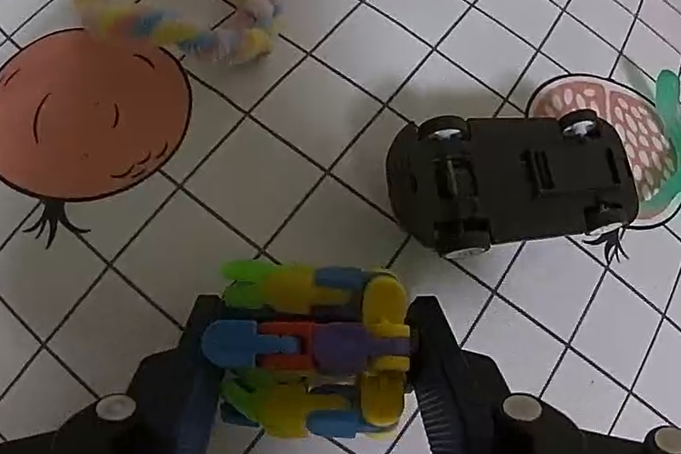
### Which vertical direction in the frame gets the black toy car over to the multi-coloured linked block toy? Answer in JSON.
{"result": "down"}

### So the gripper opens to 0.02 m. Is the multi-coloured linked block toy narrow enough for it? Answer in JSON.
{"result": false}

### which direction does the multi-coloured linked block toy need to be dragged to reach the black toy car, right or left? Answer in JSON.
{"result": "right"}

